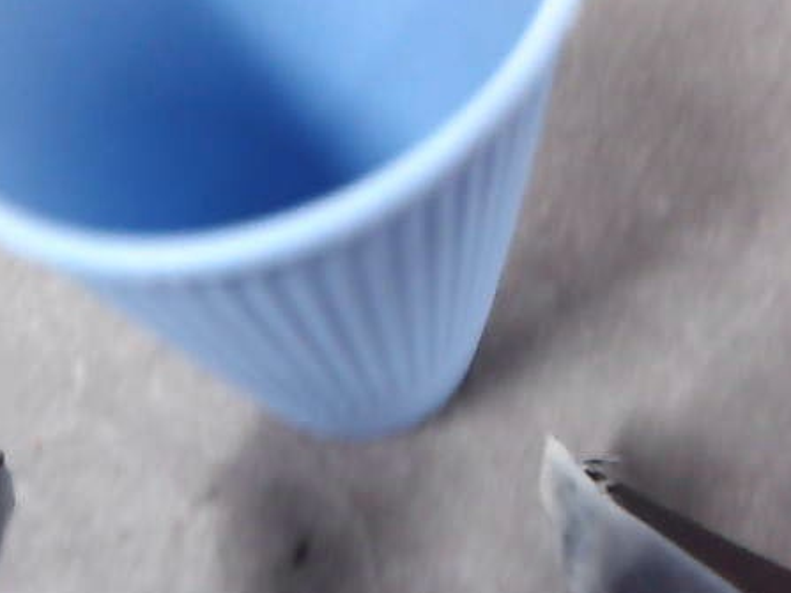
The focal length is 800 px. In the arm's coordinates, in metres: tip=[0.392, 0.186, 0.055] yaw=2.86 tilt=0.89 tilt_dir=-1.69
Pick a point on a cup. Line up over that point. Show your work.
Cup: at (287, 163)
Spot straight below the gripper: (282, 473)
Gap right in the image ≈ 0.000 m
Gap up in the image ≈ 0.070 m
Image right, in the arm's axes = (cos(yaw), sin(yaw)) = (cos(2.86), sin(2.86)) = (-0.961, 0.278)
Image up, in the arm's axes = (-sin(yaw), cos(yaw)) = (-0.278, -0.961)
Move = gap right · image right + gap up · image up = 0.000 · (-0.961, 0.278) + 0.070 · (-0.278, -0.961) = (-0.019, -0.067) m
Goal = tip + move = (0.392, 0.186) + (-0.019, -0.067) = (0.373, 0.119) m
Length of the move = √((-0.019)² + (-0.067)²) = 0.070 m
Lined up before moving (within 0.02 m)? 0.070 ≥ 0.02, so no
